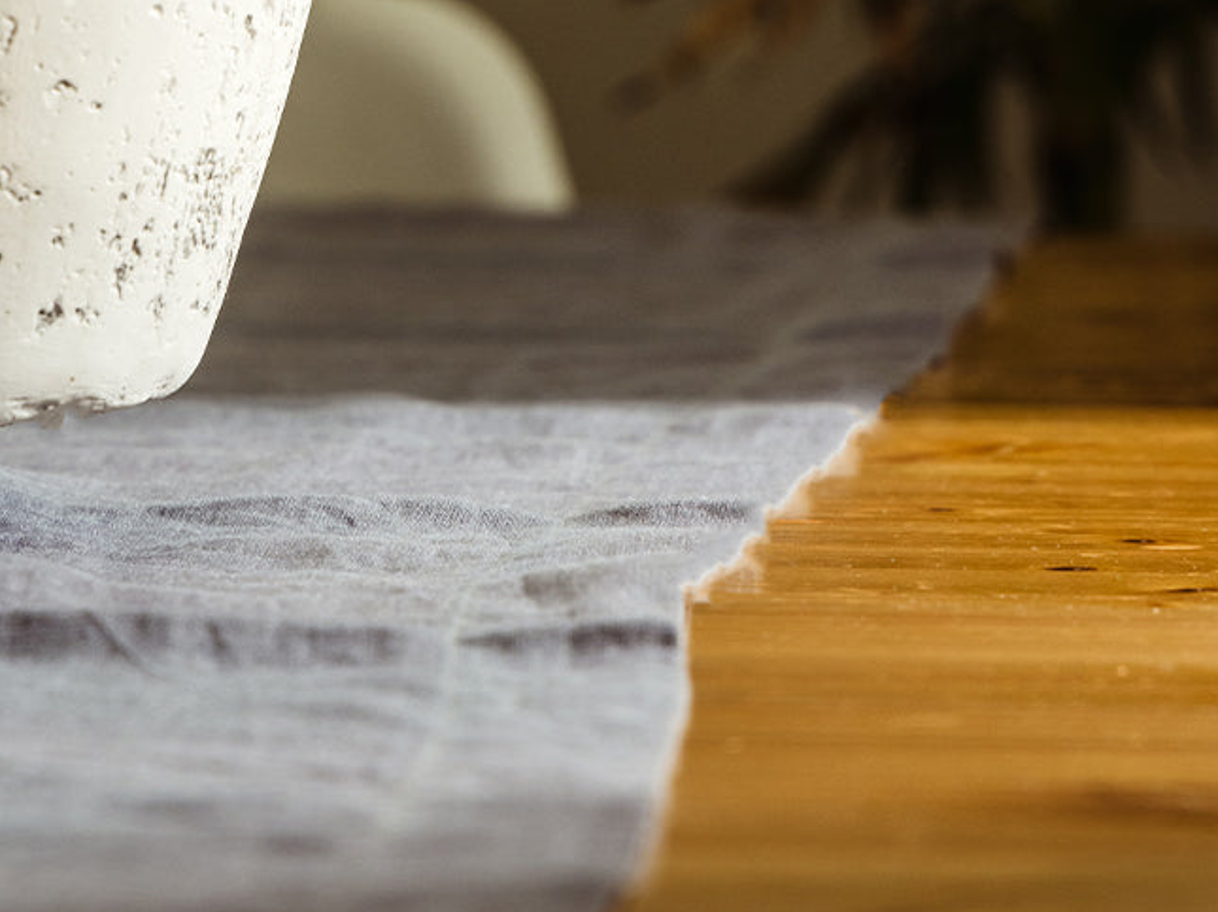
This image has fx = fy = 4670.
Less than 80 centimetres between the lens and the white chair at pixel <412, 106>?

No.

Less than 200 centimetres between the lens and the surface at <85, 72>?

Yes.

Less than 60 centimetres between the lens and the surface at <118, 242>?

No.

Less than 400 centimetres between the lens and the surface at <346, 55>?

Yes.

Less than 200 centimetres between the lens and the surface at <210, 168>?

Yes.

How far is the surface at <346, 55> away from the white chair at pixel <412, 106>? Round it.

3 centimetres.

